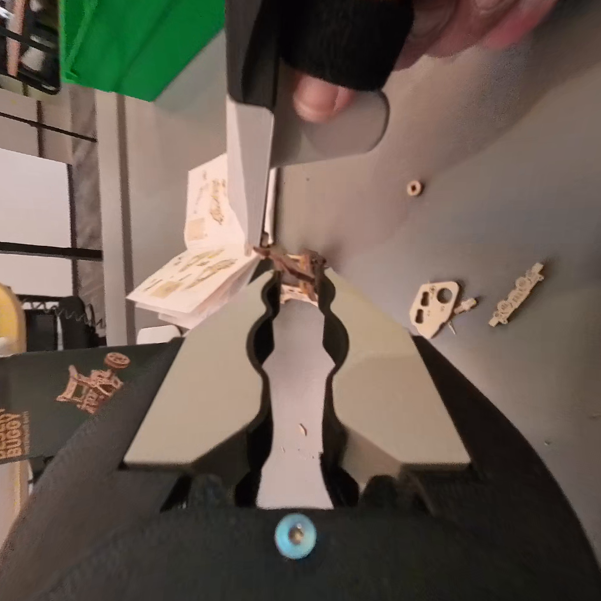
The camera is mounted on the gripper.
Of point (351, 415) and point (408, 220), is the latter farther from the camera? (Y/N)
Y

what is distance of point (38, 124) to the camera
about 2526 millimeters

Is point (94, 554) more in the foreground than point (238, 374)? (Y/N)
Y

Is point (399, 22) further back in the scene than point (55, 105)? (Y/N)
N

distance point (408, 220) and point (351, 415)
about 144 millimeters

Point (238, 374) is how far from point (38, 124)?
about 3418 millimeters

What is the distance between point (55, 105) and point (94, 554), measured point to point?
about 6612 millimeters

